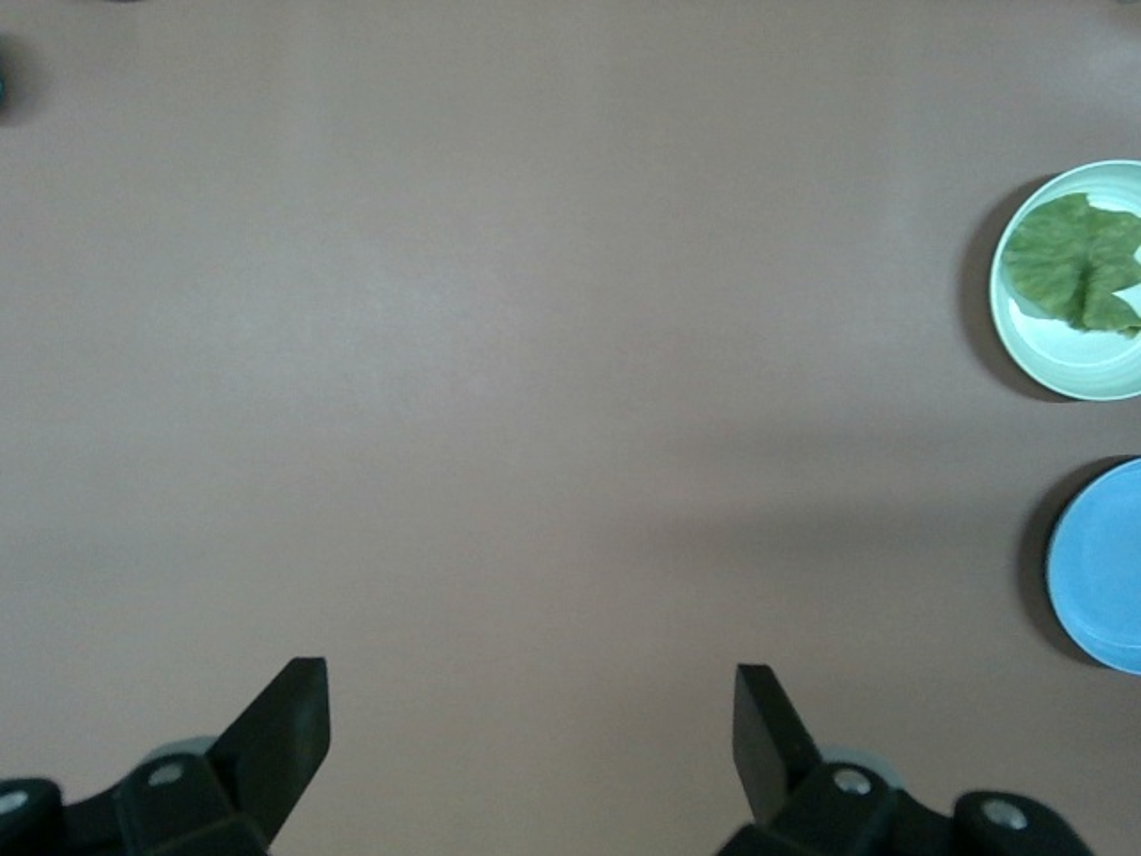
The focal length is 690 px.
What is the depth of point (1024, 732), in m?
0.633
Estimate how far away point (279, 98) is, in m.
0.590
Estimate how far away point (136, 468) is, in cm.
61.7
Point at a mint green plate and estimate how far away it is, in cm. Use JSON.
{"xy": [1095, 366], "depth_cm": 59.5}
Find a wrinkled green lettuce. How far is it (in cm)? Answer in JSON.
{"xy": [1072, 254], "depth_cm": 57.5}
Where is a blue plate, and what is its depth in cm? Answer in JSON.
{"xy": [1095, 544], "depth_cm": 60.5}
